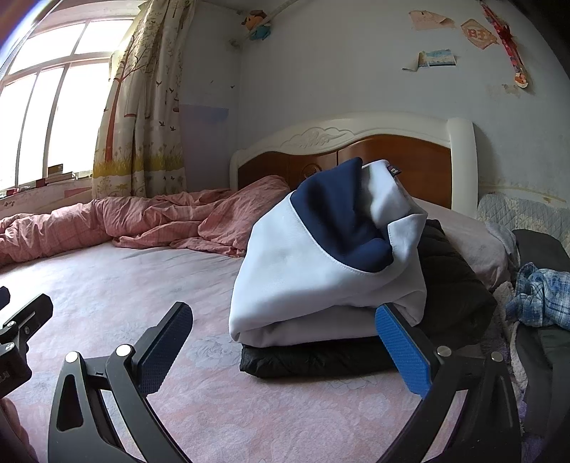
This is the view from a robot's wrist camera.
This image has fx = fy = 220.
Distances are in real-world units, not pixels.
(1) What is the distance between point (264, 73) and point (241, 178), measured point to point?
Solution: Around 2.7 feet
(2) How far away from the viewer does point (241, 178) sit?
Solution: Around 4.9 feet
(3) What's the distance from my viewpoint to point (186, 254)?
Solution: Around 2.1 feet
(4) Find the depth of point (267, 424).
Solution: Around 0.5 feet
(5) What is the depth value of point (214, 68)?
Solution: Around 4.2 feet
